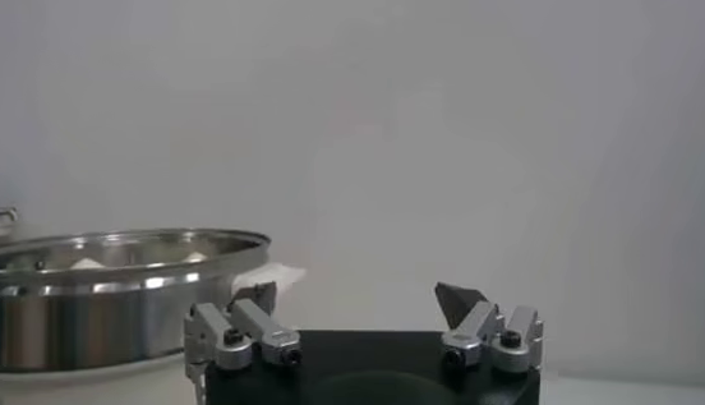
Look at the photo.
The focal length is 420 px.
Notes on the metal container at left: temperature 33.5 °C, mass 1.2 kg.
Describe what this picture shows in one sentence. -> A robot gripper with two open metal fingers is in front of a plain wall, with a shiny metal pot or steamer on a pale surface to the left.
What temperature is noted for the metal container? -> The noted temperature is 33.5 °C.
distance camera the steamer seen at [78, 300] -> 288 mm
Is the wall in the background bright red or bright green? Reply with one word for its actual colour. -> Grey
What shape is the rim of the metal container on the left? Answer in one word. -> Round
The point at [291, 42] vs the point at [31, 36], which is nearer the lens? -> the point at [291, 42]
